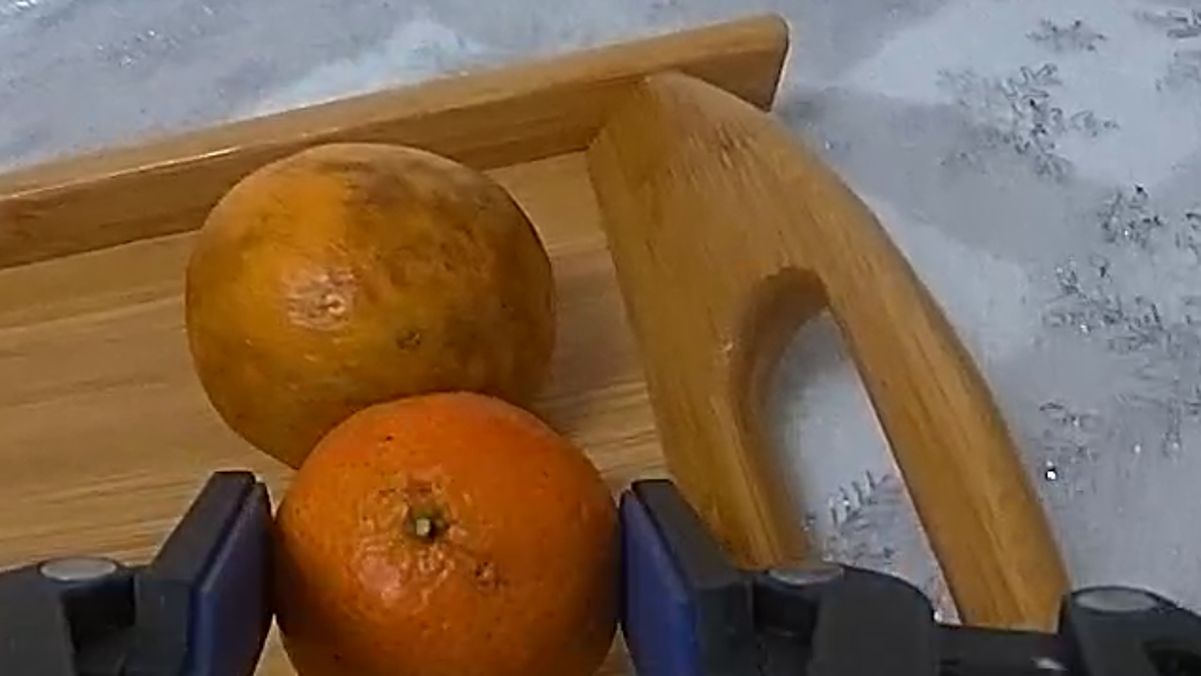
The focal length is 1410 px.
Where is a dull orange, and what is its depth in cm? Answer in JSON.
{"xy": [370, 294], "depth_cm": 18.6}
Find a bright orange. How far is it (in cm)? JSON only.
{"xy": [446, 569], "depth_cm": 12.8}
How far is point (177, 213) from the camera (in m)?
0.282
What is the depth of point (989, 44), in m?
0.310
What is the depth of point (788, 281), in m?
0.201
